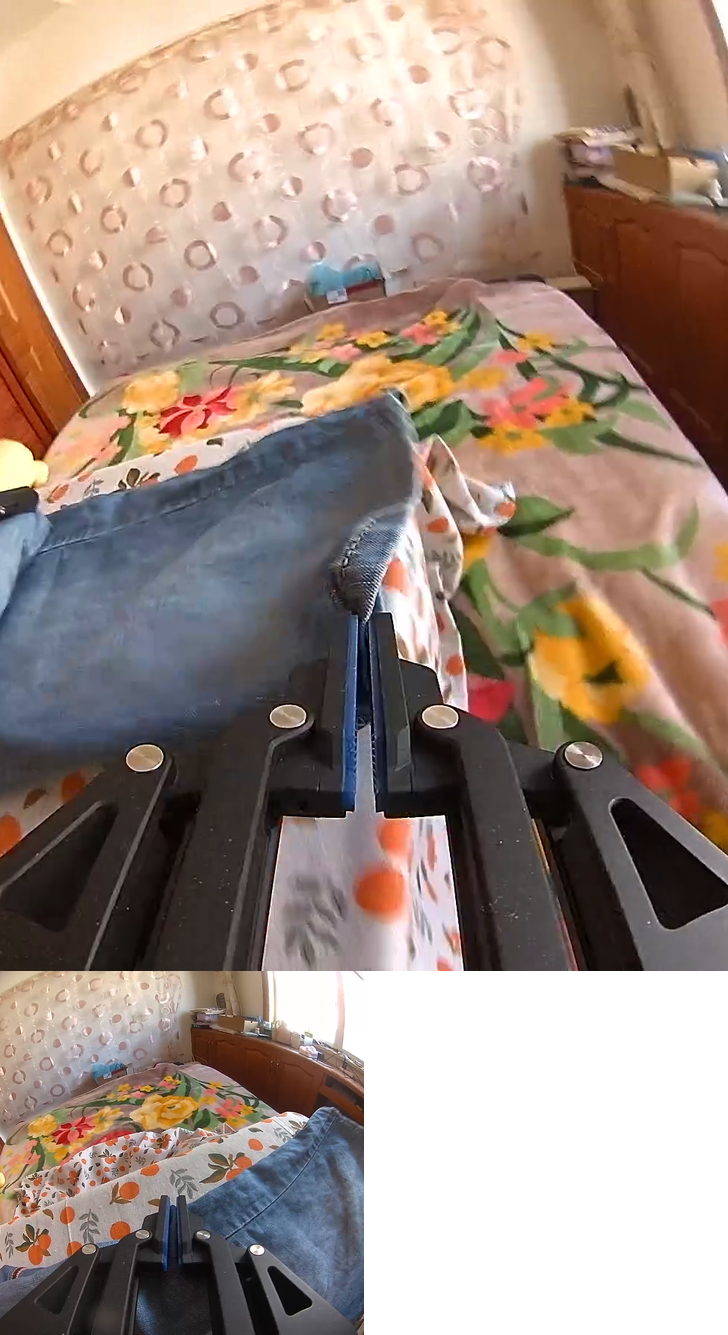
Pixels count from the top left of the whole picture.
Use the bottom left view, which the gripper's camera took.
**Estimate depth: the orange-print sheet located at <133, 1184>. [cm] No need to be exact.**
17

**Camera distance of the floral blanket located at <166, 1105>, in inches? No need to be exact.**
29

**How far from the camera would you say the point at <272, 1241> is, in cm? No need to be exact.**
11

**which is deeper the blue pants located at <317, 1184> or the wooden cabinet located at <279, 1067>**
wooden cabinet

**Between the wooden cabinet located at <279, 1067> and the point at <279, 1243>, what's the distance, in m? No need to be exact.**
1.28

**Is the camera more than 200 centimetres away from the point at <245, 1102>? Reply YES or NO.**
NO

